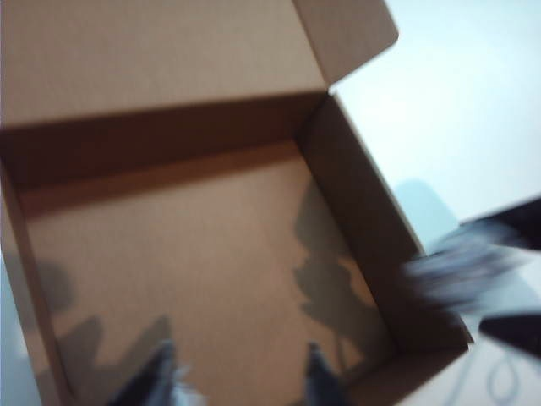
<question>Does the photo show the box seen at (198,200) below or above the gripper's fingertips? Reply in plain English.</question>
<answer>In the photo, the box seen at (198,200) is above the gripper's fingertips.</answer>
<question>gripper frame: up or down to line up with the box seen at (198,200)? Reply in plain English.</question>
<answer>Go down.</answer>
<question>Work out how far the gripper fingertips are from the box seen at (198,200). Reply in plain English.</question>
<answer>Around 174 mm to the box.</answer>
